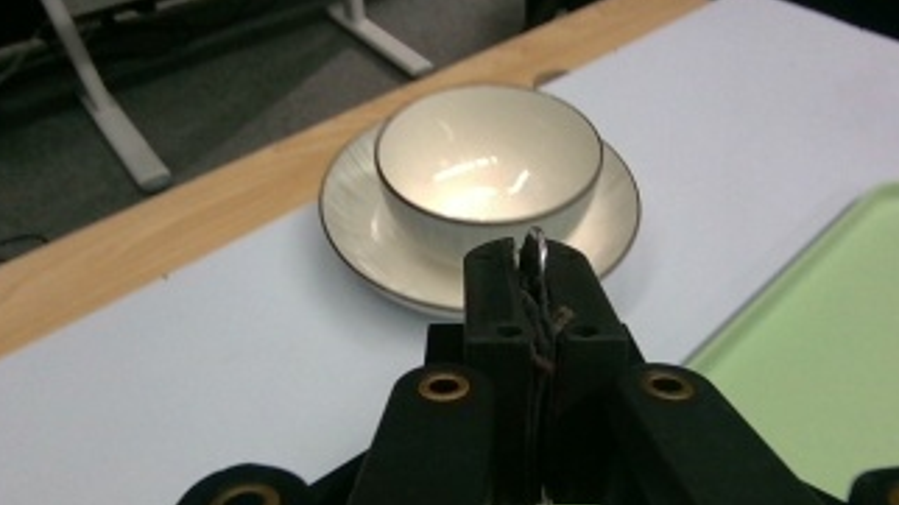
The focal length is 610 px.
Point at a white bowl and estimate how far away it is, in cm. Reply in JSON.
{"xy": [489, 152], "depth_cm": 35.0}
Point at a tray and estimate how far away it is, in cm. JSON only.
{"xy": [880, 361], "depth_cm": 30.5}
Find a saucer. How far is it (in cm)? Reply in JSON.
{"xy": [420, 280], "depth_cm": 33.2}
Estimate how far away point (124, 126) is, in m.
1.424
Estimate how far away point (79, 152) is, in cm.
142.6
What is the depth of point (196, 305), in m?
0.329
